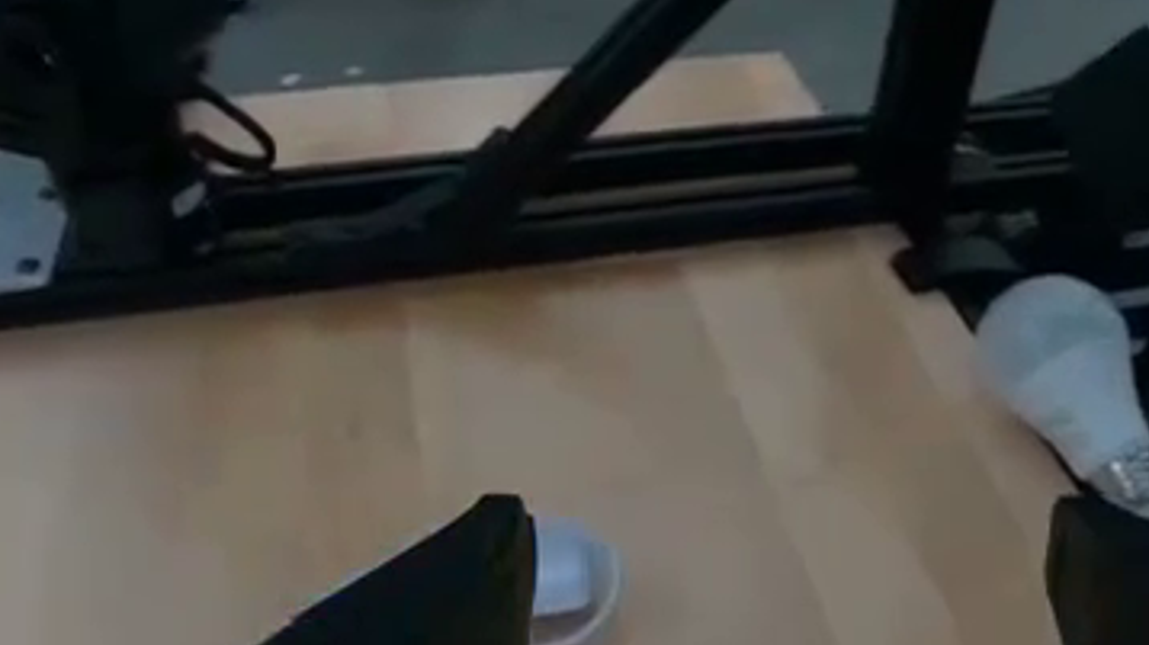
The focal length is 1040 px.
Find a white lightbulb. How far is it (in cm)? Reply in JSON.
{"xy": [1067, 367], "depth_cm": 40.7}
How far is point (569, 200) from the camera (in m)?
0.51
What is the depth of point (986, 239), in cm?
51.7
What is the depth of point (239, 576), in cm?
36.0
